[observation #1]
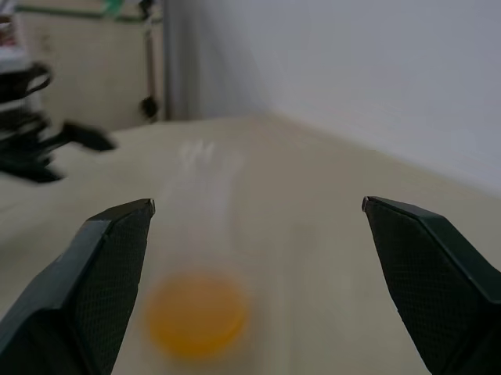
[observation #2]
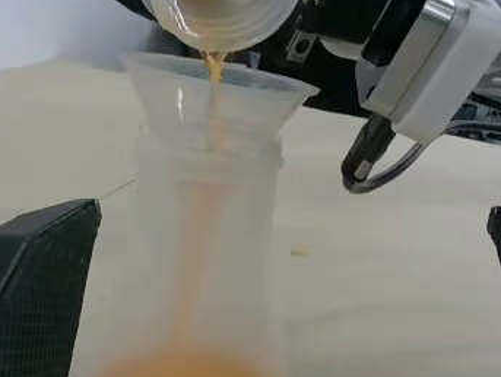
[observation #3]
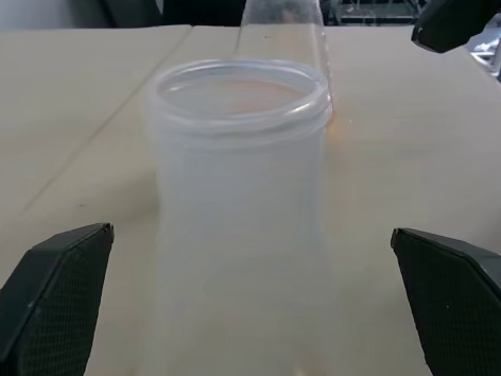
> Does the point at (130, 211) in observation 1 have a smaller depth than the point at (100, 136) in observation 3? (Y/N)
Y
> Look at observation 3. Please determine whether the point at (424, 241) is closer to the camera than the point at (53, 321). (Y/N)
N
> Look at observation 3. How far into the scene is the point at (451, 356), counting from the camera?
approximately 7.6 cm
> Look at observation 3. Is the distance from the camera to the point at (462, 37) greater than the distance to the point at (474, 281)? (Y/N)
Y
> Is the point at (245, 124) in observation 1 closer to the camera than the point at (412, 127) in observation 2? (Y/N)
N
